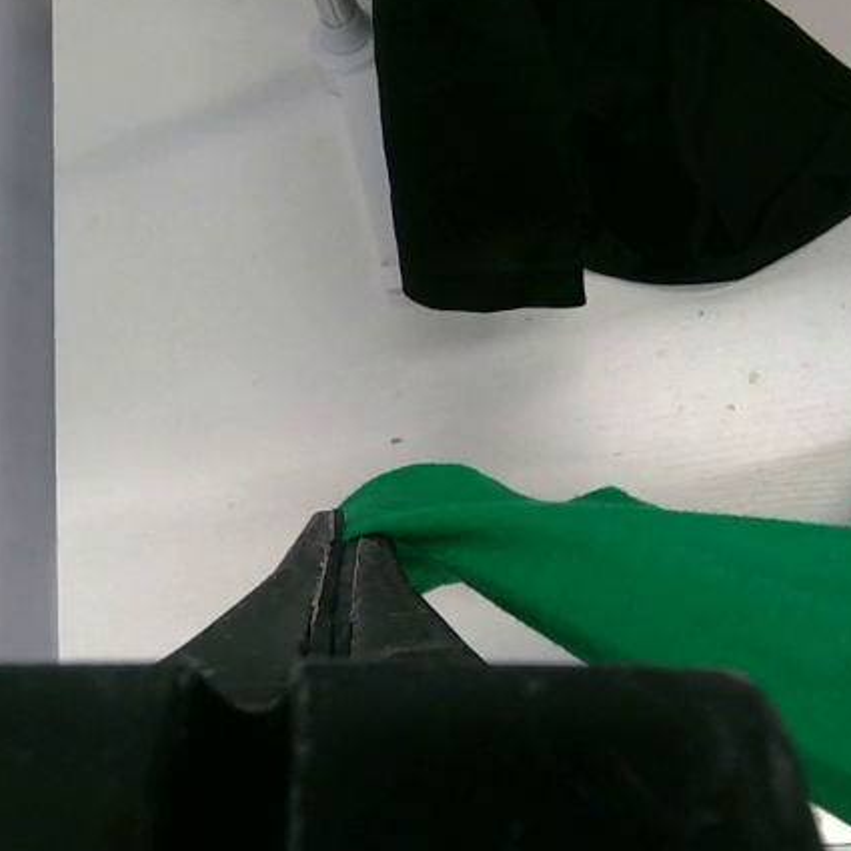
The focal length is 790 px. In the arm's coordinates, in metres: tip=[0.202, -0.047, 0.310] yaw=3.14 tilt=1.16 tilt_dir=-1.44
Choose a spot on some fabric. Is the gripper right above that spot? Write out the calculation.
Fabric: pixel (617, 115)
Where the gripper would land: (538, 606)
Gap right in the image ≈ 0.062 m
Gap up in the image ≈ 0.277 m
Image right, in the arm's axes = (cos(yaw), sin(yaw)) = (cos(3.14), sin(3.14)) = (-1.000, 0.002)
Image up, in the arm's axes = (-sin(yaw), cos(yaw)) = (-0.002, -1.000)
Move = gap right × image right + gap up × image up = 0.062 × (-1.000, 0.002) + 0.277 × (-0.002, -1.000) = (-0.063, -0.277) m
Target = tip + move = (0.202, -0.047) + (-0.063, -0.277) = (0.139, -0.324) m
Length of the move = √((-0.063)² + (-0.277)²) = 0.284 m
Lined up (within 0.02 m)? 0.284 ≥ 0.02, so no
